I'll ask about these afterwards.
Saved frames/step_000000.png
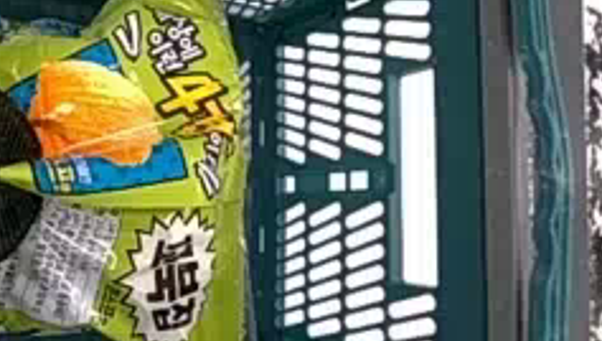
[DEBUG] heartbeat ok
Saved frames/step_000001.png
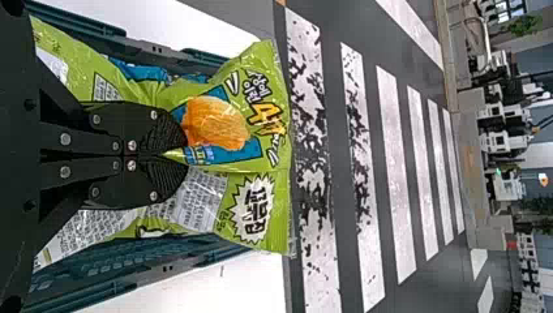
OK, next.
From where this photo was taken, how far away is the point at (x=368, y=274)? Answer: 2348 mm
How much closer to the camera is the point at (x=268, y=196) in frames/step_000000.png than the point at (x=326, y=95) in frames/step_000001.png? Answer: 1882 mm
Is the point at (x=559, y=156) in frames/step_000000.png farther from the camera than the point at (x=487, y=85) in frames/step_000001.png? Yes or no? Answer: No
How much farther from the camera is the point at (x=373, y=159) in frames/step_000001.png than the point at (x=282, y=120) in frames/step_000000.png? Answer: 2368 mm
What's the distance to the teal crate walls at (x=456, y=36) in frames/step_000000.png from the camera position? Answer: 220 mm
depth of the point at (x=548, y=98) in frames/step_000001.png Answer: 8872 mm
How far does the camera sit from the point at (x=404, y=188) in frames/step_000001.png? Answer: 3196 mm
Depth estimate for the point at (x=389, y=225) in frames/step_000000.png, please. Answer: 244 mm
